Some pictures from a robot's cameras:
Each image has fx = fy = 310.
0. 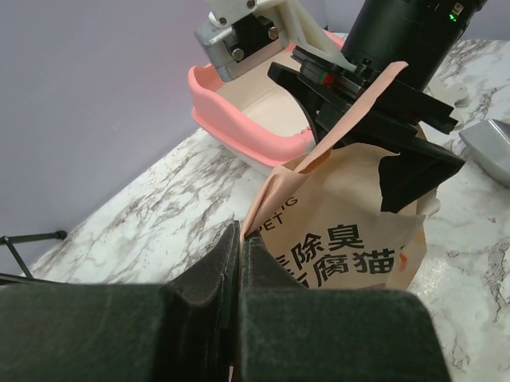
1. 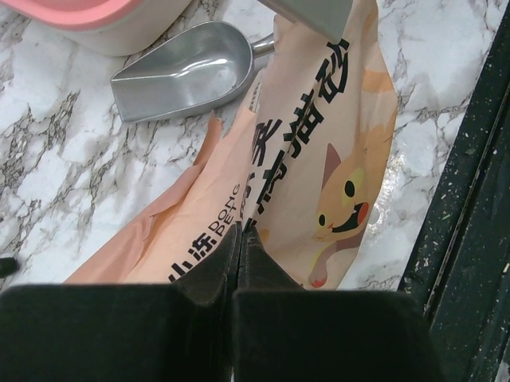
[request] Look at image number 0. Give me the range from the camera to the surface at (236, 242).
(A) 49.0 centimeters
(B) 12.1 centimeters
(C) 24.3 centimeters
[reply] B
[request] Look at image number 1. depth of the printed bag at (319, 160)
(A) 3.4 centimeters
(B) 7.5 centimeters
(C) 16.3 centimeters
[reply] C
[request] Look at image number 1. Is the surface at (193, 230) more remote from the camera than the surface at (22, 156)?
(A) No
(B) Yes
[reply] A
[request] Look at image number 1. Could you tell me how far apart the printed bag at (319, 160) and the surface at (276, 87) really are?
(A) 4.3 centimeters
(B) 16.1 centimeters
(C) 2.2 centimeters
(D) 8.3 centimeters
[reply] A
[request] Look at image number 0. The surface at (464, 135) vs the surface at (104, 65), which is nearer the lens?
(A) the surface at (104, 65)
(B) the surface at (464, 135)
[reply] B
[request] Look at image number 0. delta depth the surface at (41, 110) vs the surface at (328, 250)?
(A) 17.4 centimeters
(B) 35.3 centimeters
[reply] B
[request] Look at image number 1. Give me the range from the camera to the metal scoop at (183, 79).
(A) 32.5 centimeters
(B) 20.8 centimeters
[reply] A
